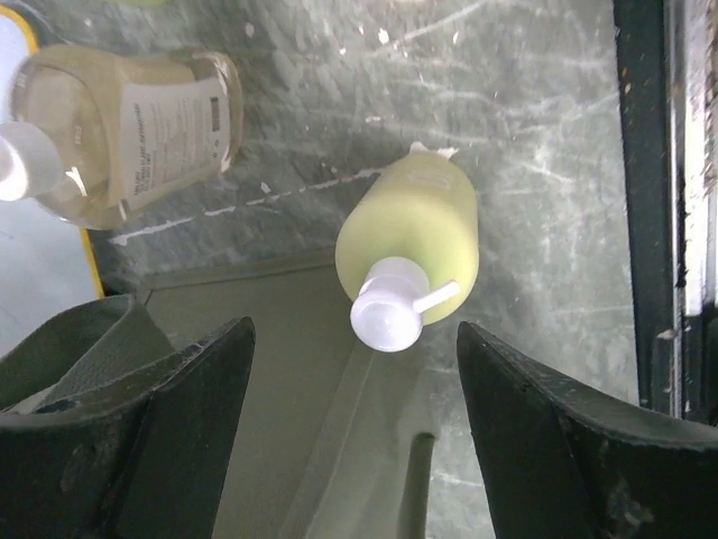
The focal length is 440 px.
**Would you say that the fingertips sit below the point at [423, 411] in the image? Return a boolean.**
False.

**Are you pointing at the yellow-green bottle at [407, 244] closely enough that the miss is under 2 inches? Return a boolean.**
True

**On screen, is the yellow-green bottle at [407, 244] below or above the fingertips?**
The yellow-green bottle at [407, 244] appears above the fingertips in the photo.

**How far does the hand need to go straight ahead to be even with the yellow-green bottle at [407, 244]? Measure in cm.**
About 6.6 centimetres, forward only.

